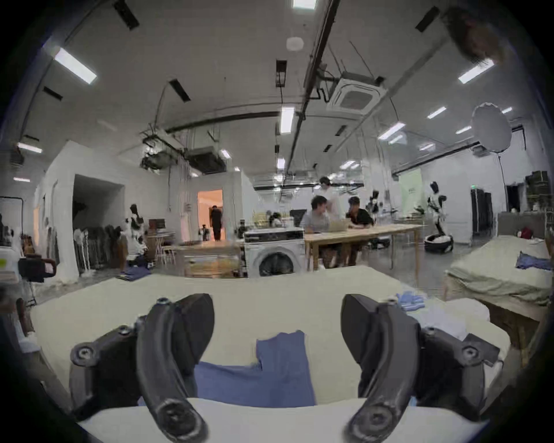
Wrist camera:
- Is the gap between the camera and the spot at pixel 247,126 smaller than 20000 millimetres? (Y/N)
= Y
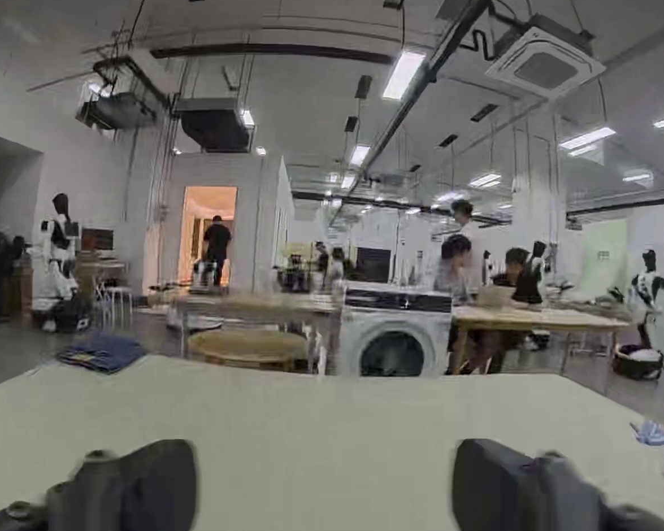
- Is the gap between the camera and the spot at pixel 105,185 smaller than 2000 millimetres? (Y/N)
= N
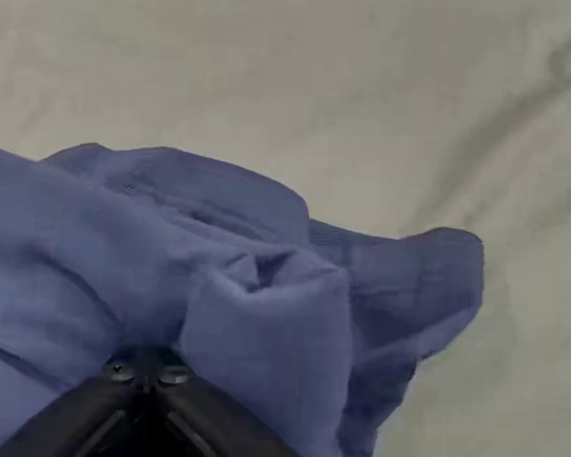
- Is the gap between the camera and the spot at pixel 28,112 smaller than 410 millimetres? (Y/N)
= Y
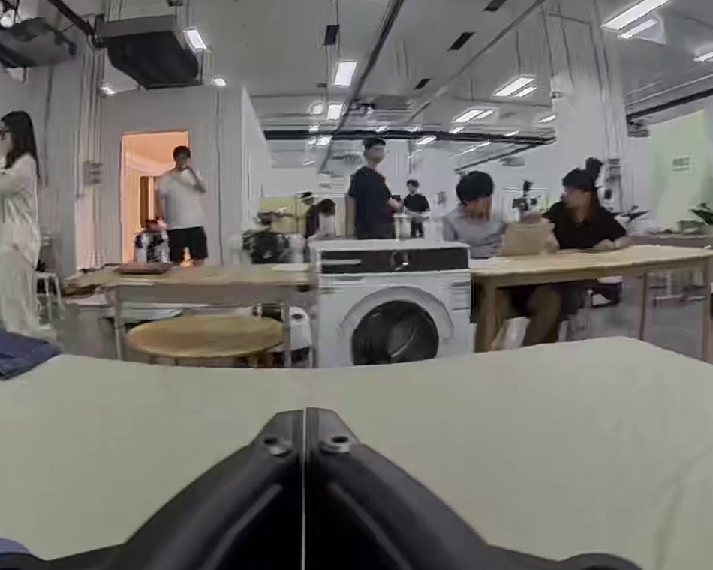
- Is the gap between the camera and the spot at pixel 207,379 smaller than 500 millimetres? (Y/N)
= N
